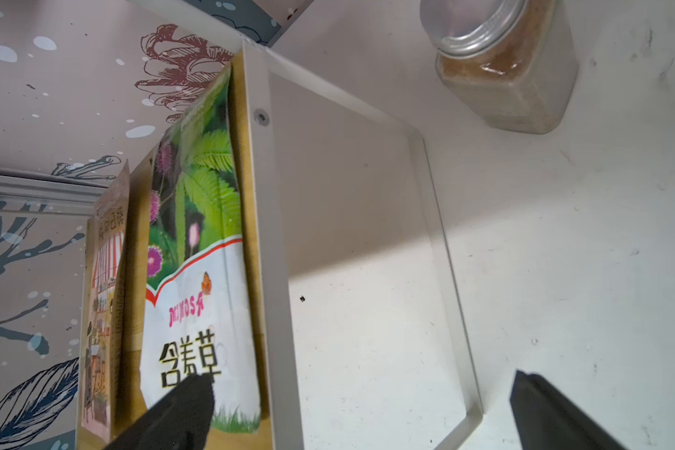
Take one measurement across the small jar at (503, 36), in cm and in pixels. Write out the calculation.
Real size ~ 6.4 cm
Endpoints: (437, 53), (567, 20)
Apparent size = sqrt((567 - 437)**2 + (53 - 20)**2) = 134 px
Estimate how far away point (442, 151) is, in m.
0.26
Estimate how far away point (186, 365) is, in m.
0.14
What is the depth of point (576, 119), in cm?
20.1
